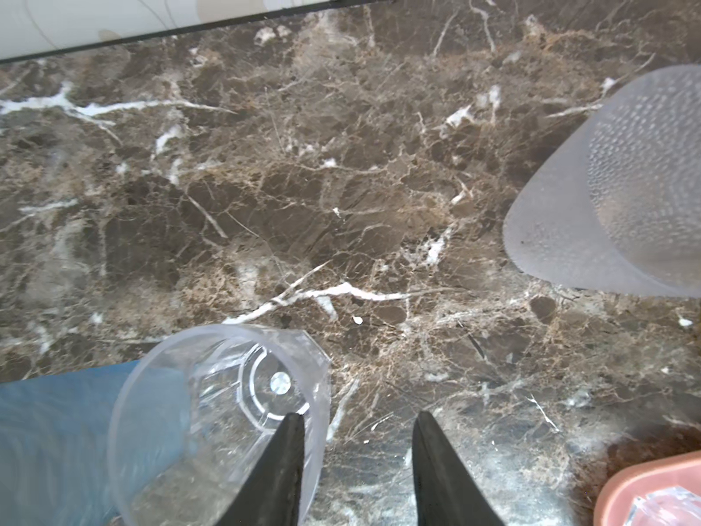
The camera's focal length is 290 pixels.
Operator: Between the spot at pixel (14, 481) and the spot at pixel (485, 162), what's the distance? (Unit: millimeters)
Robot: About 264mm apart.
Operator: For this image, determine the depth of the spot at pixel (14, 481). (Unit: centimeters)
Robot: 9.9cm from the camera.
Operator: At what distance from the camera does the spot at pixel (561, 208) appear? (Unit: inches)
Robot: It's roughly 4.5in from the lens.
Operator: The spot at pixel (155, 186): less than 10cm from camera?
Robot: No
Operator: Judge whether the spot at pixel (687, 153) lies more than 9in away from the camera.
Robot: No
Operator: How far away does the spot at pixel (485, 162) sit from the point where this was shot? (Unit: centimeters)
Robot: Looks like 20.3cm.
